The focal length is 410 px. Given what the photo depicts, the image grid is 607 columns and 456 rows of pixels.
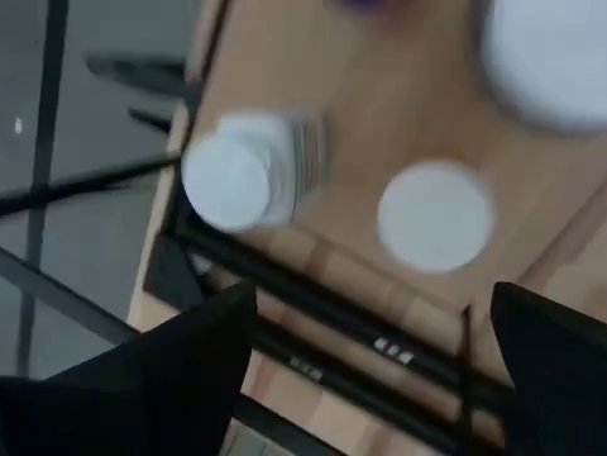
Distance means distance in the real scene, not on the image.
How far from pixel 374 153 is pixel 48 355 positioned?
2.319m

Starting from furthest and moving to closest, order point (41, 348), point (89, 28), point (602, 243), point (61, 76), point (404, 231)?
point (41, 348)
point (61, 76)
point (89, 28)
point (602, 243)
point (404, 231)

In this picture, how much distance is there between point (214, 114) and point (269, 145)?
95 millimetres

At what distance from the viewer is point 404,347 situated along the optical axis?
0.288m

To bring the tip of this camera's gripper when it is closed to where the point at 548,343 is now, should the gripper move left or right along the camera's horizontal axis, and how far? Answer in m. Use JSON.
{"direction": "right", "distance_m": 0.029}

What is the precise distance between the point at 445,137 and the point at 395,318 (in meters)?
0.150

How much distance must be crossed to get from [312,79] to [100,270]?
1660 millimetres

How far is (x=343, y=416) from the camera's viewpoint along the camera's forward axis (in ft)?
1.139

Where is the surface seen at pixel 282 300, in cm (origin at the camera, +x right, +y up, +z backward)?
(-1.5, -5.4, -30.9)

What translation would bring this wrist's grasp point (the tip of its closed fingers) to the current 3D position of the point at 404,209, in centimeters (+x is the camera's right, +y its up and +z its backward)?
(1.8, 2.7, -4.8)

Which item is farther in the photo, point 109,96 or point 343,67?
point 109,96

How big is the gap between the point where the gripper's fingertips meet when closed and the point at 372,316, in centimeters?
19.8

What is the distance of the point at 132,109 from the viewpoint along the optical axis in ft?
4.421

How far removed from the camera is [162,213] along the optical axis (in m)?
0.322

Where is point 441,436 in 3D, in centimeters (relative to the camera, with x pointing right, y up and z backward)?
(10.6, -15.9, -30.0)

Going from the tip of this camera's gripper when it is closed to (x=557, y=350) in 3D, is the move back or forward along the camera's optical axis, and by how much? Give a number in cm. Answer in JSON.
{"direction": "back", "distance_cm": 3.2}

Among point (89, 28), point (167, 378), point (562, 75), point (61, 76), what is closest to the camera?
point (167, 378)

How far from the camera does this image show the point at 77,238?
1642mm

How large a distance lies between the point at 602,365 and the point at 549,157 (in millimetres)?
154

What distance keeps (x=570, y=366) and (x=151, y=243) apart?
311mm

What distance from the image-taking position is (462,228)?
14.9 centimetres

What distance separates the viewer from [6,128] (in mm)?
1565

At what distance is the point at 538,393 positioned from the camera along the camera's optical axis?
0.271ft

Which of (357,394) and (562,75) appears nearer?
(562,75)

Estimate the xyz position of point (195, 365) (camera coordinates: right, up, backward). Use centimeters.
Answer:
(-1.8, -2.3, -7.2)

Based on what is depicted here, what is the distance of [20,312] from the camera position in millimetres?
2015

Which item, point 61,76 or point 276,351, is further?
point 61,76
